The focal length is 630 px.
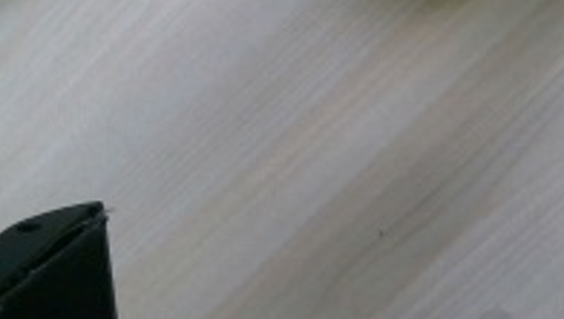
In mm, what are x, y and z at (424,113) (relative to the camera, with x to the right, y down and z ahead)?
(50, -16, 213)

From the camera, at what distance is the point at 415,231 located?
209 millimetres

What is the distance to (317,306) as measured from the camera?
0.693 feet

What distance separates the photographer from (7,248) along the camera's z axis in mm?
82

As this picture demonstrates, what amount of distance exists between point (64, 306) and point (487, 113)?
0.17 m

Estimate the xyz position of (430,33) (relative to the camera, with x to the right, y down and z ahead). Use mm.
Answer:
(52, -44, 216)

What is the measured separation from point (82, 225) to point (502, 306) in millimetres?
158

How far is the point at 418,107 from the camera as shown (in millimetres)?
213

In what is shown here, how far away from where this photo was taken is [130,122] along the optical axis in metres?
0.23

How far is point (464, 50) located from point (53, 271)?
17.0 cm

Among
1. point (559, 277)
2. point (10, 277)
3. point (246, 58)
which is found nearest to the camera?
point (10, 277)

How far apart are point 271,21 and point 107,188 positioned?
3.20 inches

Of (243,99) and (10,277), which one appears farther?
(243,99)

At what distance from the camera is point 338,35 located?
220 mm

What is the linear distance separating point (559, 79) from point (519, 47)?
18 mm

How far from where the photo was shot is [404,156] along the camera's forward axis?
212 millimetres

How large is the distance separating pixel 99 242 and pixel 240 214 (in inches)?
4.99

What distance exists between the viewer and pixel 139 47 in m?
0.23

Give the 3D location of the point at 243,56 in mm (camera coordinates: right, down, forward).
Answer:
(-13, -36, 223)

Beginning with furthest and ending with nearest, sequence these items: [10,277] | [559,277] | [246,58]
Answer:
[246,58], [559,277], [10,277]

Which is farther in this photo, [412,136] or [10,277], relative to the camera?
[412,136]

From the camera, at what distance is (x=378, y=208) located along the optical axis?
0.21m
